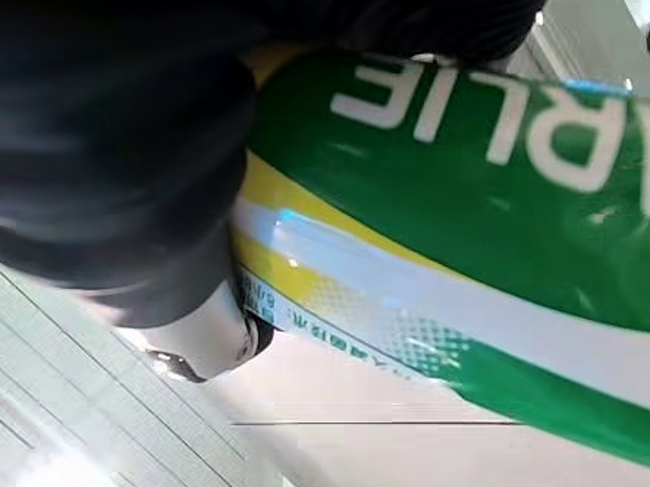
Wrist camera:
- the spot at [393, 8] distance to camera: 8.4 centimetres.
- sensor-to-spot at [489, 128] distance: 7.1 centimetres.
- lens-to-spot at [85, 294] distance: 7.3 centimetres.
